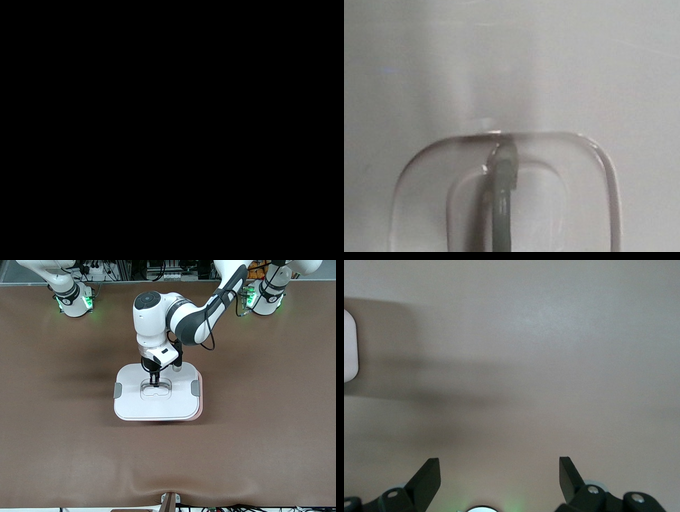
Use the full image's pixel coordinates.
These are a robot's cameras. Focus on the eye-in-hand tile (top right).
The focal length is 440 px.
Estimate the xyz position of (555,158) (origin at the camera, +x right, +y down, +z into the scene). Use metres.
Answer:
(0.021, 0.016, 0.214)

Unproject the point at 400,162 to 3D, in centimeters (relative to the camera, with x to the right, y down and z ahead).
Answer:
(-4.8, 1.6, 19.1)

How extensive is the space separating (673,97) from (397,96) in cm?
13.8

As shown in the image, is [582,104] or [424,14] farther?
[582,104]

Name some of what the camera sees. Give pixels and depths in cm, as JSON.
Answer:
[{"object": "thin upright handle", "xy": [503, 202], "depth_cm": 16.1}, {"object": "lid", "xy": [556, 214], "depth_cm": 21.3}]

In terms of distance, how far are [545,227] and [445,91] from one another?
8.1 centimetres

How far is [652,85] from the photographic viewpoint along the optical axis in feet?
0.726

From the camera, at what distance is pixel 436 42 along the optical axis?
185mm

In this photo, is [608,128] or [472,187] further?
[608,128]

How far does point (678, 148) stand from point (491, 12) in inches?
4.82

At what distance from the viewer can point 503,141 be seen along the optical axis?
20.4 cm

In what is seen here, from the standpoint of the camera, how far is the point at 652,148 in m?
0.227

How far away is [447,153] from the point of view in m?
0.196

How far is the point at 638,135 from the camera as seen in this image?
224mm

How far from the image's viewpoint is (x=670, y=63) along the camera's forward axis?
0.726 ft

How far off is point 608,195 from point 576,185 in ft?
0.066

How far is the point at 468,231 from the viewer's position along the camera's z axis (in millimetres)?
196
